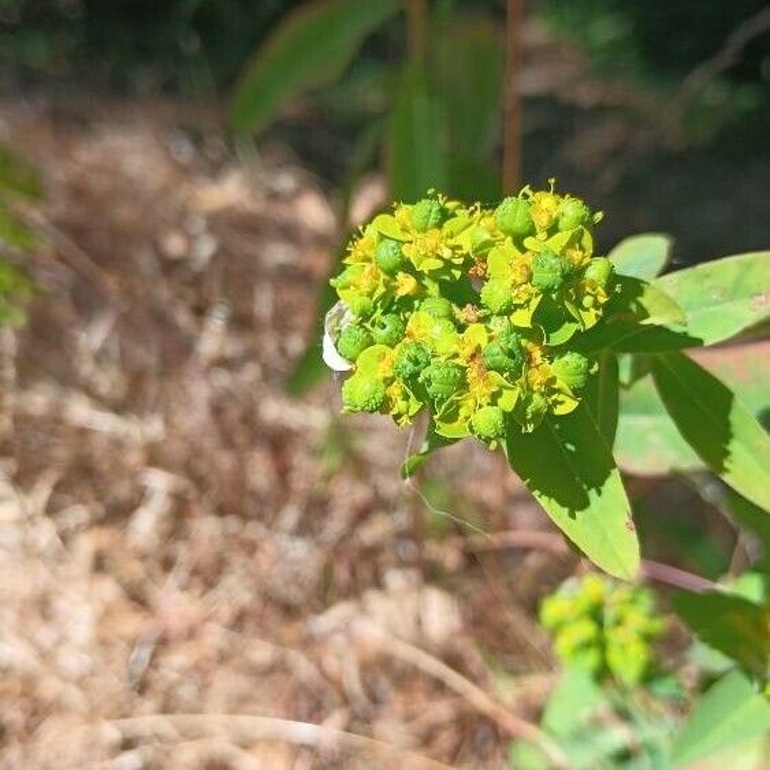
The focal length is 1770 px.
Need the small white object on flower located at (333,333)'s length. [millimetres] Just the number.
11

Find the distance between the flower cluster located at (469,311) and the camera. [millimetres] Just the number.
263

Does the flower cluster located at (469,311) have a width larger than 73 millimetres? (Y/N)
N

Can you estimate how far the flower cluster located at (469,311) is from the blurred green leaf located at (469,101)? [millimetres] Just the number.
249

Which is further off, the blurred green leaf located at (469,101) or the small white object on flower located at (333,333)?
blurred green leaf

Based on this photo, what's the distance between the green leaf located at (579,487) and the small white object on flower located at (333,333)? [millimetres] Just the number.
47

